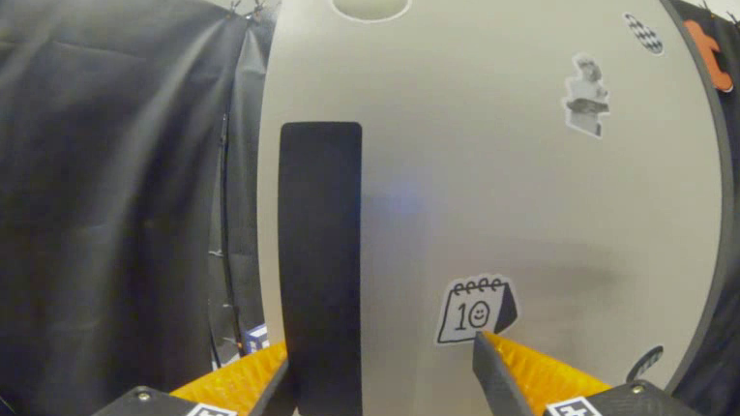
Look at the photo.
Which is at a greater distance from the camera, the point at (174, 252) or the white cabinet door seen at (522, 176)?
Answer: point at (174, 252)
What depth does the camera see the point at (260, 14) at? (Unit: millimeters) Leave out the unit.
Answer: 801
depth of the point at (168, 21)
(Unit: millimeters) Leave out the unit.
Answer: 529
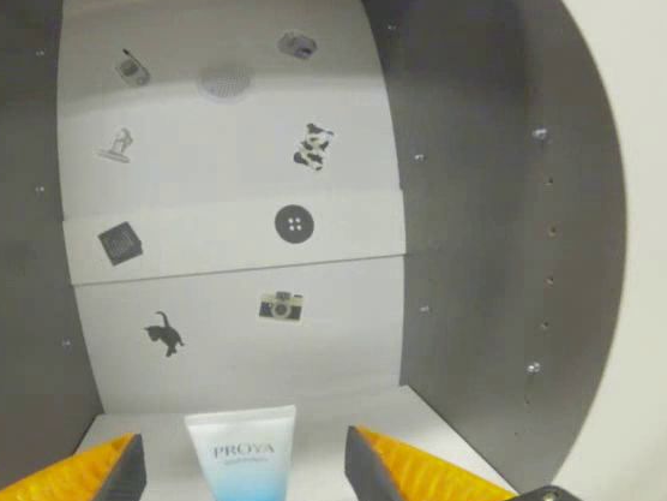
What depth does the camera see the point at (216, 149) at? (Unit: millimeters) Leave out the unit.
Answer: 356
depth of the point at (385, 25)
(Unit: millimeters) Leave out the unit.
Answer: 359
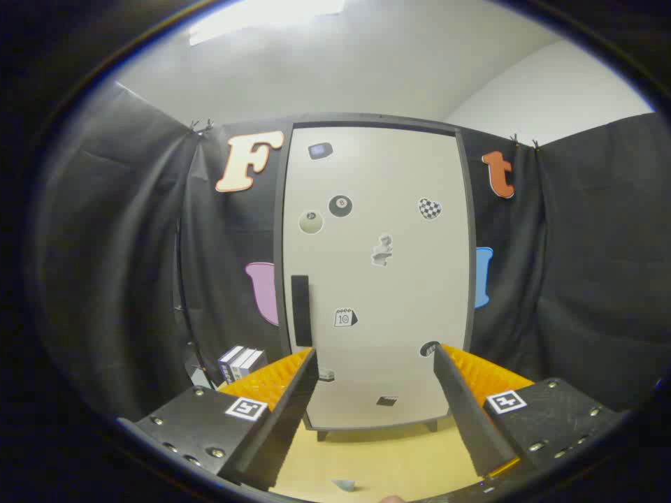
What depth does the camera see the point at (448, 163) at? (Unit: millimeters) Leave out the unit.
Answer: 406
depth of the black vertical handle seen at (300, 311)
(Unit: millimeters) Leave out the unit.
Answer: 400
